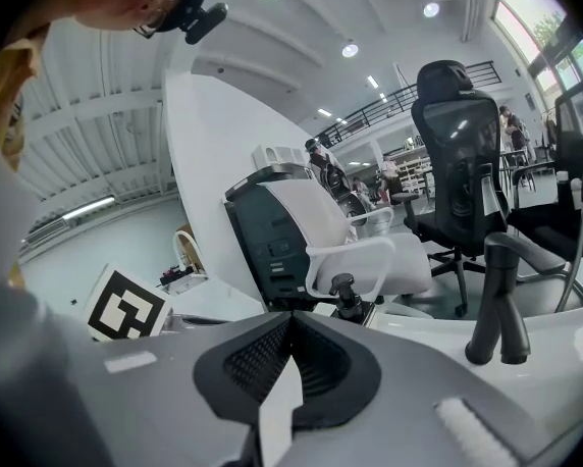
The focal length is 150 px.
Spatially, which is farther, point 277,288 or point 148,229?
point 148,229

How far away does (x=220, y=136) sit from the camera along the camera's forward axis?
6.314 ft

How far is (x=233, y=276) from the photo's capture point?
1016mm

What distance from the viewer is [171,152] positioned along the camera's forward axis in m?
0.845

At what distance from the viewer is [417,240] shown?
0.579 metres

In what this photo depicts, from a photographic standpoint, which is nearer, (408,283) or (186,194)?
(408,283)

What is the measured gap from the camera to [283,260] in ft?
3.104

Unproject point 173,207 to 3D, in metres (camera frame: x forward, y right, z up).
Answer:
(3.638, -3.259, 0.735)

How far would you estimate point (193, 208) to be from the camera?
2.900 ft

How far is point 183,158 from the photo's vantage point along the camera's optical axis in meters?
0.858

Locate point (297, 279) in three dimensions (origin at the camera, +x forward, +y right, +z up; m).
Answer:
(0.936, 0.035, -0.290)

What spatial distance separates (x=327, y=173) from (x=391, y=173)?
121.72 inches

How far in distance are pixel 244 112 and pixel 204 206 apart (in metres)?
2.378

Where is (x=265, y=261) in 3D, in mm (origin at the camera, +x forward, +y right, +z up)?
(1027, -177, -191)

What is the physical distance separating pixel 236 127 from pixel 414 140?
476.2cm

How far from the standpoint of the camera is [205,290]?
2.720 ft

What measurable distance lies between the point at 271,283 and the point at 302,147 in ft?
10.365

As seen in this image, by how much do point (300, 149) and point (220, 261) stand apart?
301.7cm

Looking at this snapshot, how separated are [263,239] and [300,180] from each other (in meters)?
0.430

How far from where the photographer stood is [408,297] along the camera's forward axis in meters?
0.740

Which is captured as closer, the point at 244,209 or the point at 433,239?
the point at 433,239

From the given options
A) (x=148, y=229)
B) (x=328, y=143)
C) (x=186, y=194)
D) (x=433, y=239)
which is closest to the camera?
(x=433, y=239)

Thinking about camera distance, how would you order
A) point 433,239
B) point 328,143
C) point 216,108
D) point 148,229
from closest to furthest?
point 433,239 < point 216,108 < point 148,229 < point 328,143
